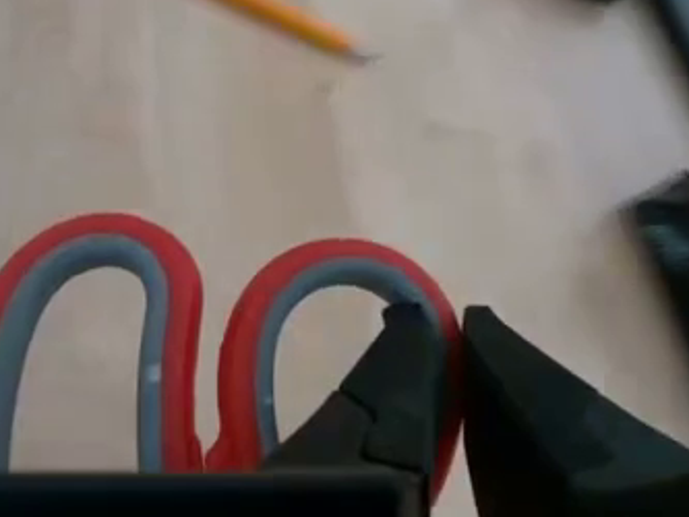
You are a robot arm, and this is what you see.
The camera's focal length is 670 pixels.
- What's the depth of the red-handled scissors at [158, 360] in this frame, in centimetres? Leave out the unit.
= 9.7
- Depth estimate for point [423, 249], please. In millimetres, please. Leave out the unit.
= 245
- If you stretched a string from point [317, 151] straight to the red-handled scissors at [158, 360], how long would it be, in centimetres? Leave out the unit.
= 15.2
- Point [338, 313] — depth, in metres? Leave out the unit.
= 0.214
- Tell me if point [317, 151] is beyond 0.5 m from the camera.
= Nope
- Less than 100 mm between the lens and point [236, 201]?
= Nope
